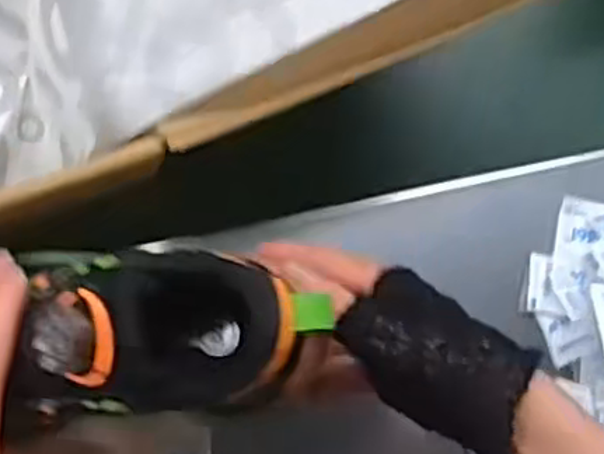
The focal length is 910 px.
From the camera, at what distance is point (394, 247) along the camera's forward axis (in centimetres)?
55.9

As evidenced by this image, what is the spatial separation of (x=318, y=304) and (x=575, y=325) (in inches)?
9.67

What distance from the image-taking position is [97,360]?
1.191 feet

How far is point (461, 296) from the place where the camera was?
559 millimetres

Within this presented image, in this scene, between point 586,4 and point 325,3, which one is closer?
point 325,3

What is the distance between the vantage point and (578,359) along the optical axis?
1.843ft

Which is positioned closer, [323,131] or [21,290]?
[21,290]

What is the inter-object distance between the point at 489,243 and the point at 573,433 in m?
0.182

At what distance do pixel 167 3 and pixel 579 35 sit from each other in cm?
34.3

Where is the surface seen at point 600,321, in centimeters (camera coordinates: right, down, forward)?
(17.5, 5.6, 55.1)

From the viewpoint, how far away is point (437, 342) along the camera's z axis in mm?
411

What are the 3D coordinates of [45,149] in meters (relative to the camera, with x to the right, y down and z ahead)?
(-0.143, -0.044, 0.497)

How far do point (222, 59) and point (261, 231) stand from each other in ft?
0.502

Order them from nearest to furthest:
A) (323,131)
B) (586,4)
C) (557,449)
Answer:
(557,449) → (323,131) → (586,4)

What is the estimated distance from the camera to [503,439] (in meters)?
0.408

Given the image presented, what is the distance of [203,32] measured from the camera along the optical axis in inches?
17.04

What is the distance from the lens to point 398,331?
41.1 centimetres

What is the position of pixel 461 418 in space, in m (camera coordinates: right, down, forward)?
(0.071, 0.086, 0.411)

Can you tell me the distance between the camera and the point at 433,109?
580mm

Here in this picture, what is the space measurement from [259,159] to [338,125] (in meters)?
0.053

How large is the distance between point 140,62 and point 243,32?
0.053 meters

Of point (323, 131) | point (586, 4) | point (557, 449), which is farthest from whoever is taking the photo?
point (586, 4)

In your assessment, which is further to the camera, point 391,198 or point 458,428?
point 391,198
